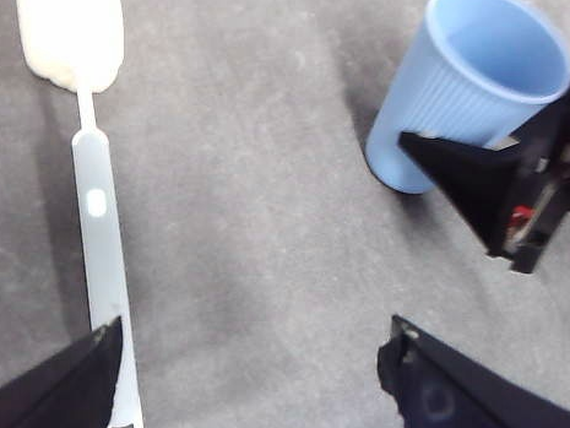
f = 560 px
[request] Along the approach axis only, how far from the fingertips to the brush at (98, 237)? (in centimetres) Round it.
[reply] 15
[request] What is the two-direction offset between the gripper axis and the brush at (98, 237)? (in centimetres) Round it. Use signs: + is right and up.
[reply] (-8, -3)
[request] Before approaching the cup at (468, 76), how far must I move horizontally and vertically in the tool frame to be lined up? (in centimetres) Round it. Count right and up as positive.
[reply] (+11, +4)
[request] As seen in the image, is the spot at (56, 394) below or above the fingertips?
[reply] below
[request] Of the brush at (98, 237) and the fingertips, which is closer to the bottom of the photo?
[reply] the fingertips
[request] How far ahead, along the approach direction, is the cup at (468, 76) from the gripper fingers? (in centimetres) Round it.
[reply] 17
